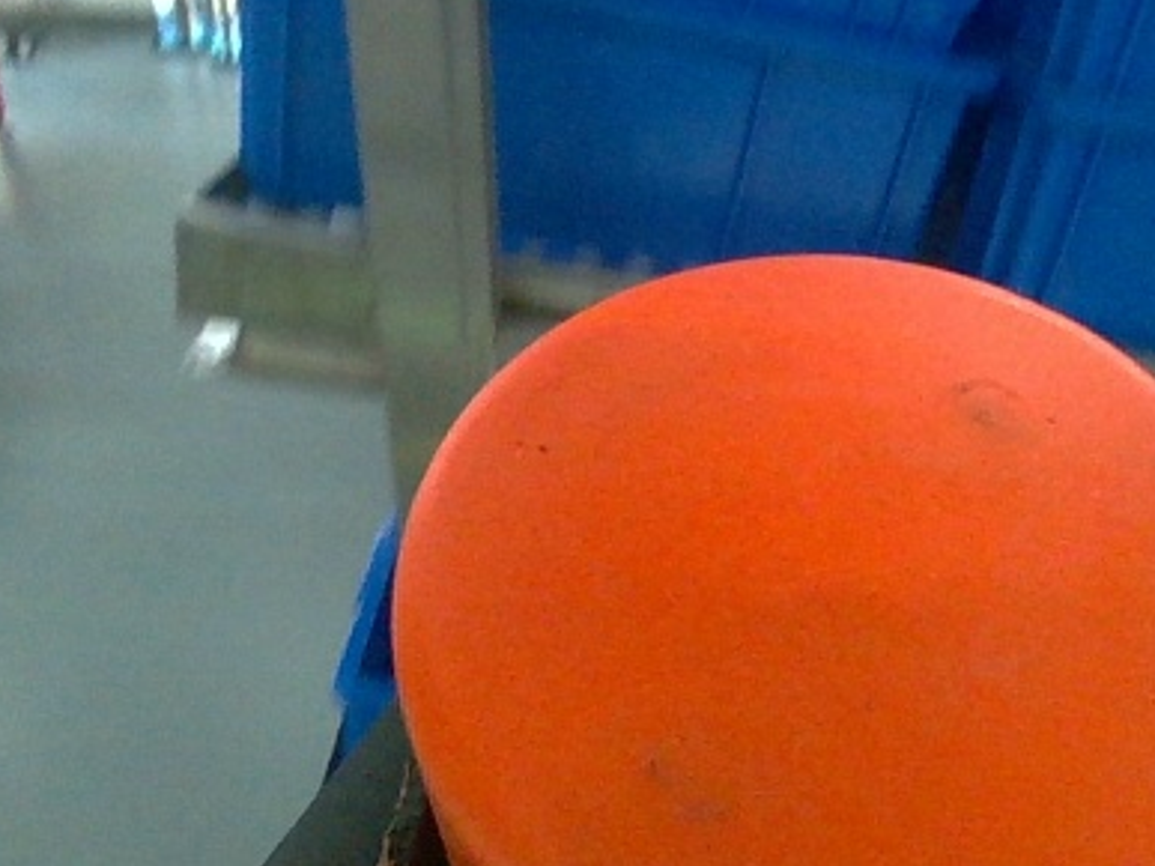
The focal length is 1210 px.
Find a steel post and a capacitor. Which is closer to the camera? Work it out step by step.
Steel post: at (413, 37), depth ≈ 59.8 cm
Capacitor: at (858, 631), depth ≈ 6.2 cm
Comparison: 6.2 < 59.8
Answer: capacitor
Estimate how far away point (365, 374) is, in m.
0.744
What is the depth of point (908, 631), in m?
0.062
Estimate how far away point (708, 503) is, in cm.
6.4
